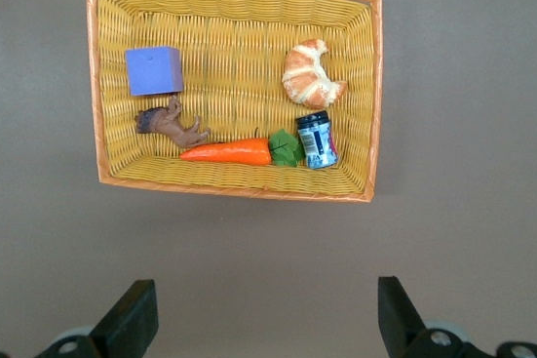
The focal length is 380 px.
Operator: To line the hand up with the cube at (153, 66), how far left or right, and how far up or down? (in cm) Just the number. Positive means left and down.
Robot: [+17.7, -12.6]
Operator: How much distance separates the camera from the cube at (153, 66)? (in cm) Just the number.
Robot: 51.5
